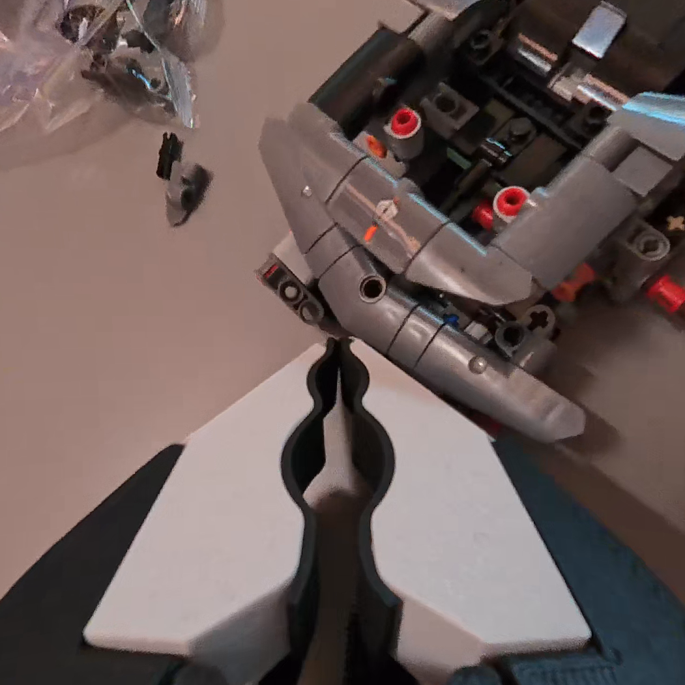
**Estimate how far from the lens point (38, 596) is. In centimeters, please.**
About 6.5 centimeters.

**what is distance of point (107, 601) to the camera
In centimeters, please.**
It's about 6.4 centimeters away.

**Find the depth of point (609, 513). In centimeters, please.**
Somewhere near 13.1 centimeters.

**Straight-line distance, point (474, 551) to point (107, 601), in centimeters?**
Roughly 5.0 centimeters in a straight line.

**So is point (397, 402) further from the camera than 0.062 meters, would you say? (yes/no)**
Yes.

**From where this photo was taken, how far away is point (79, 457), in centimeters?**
Estimated at 17.3 centimeters.

